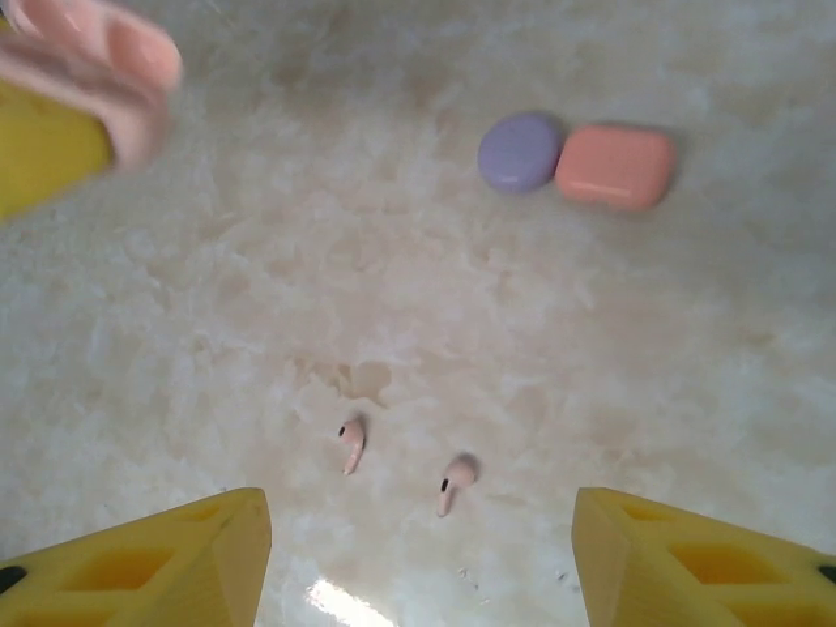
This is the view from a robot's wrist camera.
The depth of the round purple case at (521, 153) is 0.303 meters.
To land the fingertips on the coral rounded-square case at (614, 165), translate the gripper 0.107 meters to the right, 0.027 meters up and 0.218 meters forward.
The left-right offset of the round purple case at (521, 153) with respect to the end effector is 0.062 meters to the right.
